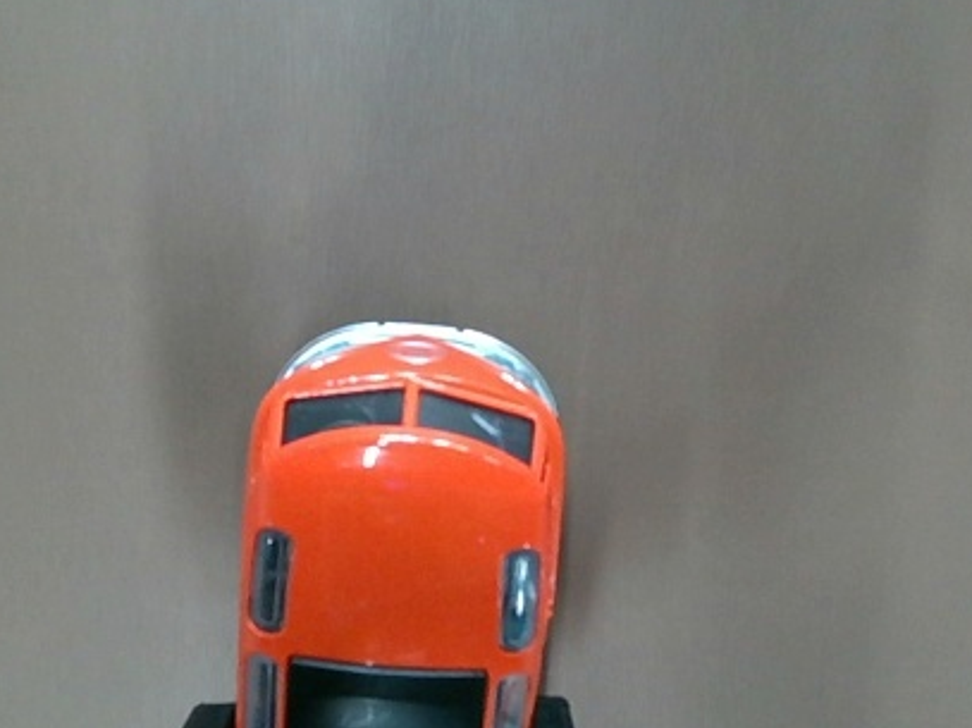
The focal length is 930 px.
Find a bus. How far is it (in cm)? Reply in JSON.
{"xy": [409, 447], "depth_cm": 12.3}
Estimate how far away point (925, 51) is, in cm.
16.0
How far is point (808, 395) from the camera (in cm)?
16.9
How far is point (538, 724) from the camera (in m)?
0.146
